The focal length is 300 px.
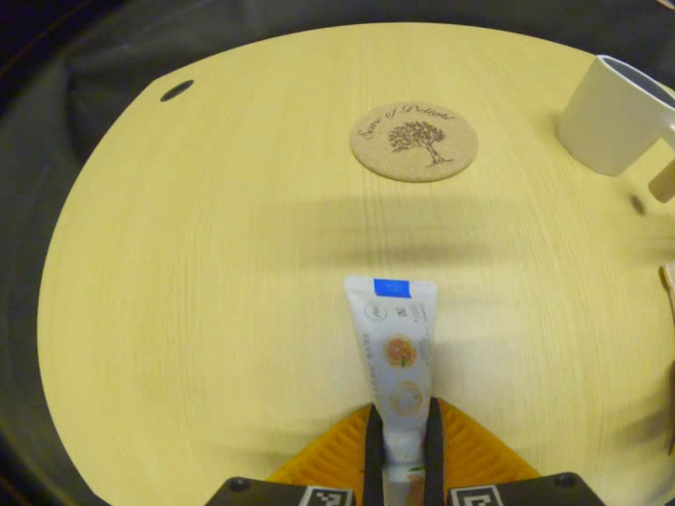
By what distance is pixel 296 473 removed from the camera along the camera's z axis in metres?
0.076

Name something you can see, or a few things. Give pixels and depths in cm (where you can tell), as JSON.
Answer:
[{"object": "cup", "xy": [616, 126], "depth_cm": 13.1}, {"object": "round cork coaster", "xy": [414, 143], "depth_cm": 22.0}, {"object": "white toothpaste tube", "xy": [396, 351]}, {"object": "pale wooden desktop", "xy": [217, 296], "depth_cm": 19.0}]

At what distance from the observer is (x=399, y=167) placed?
0.687 feet

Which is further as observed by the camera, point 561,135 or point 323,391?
point 561,135

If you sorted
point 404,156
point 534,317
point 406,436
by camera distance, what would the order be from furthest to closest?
point 404,156
point 534,317
point 406,436

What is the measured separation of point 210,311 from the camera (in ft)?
0.613

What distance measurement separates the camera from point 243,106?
293 millimetres

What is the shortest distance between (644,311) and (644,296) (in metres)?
0.014

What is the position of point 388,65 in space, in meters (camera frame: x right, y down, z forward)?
(0.044, -0.259, 0.290)

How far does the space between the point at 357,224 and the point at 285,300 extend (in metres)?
0.072

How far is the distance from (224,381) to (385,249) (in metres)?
0.141

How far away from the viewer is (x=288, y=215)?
20.7 centimetres

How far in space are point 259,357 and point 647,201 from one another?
0.363m

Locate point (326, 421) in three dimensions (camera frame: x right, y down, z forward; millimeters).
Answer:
(-11, 107, 144)

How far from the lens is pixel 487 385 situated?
13.7 centimetres

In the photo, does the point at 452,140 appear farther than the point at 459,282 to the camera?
Yes

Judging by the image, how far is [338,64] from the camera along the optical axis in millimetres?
305

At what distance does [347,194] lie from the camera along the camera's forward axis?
20.7 cm
